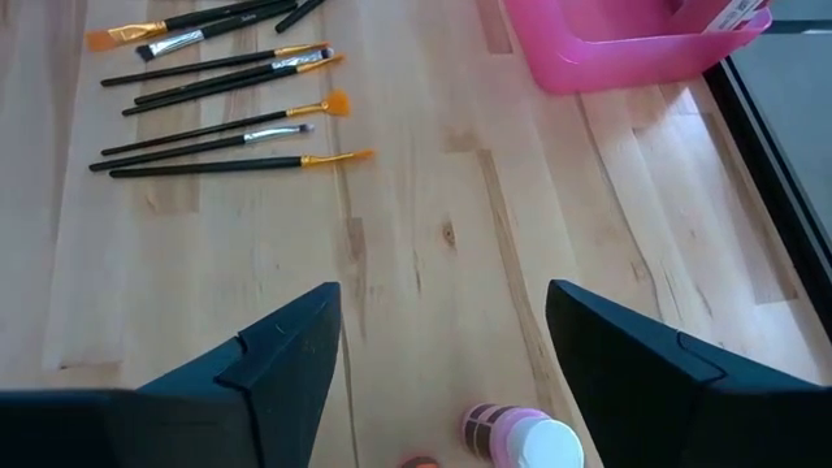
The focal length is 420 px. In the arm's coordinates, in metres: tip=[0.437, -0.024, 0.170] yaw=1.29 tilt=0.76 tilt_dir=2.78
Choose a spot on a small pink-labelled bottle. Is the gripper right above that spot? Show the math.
Small pink-labelled bottle: at (520, 436)
Where the gripper would land: (409, 366)
Error right in the image ≈ 0.043 m
Error up in the image ≈ -0.037 m
Image right, in the arm's axes = (cos(yaw), sin(yaw)) = (cos(1.29), sin(1.29)) = (0.277, 0.961)
Image up, in the arm's axes = (-sin(yaw), cos(yaw)) = (-0.961, 0.277)
Move = error right × image right + error up × image up = 0.043 × (0.277, 0.961) + (-0.037) × (-0.961, 0.277) = (0.047, 0.031) m
New position = tip + move = (0.437, -0.024) + (0.047, 0.031) = (0.484, 0.007) m
Length of the move = √(0.047² + 0.031²) = 0.056 m
Lined up (within 0.02 m)? 0.056 ≥ 0.02, so no
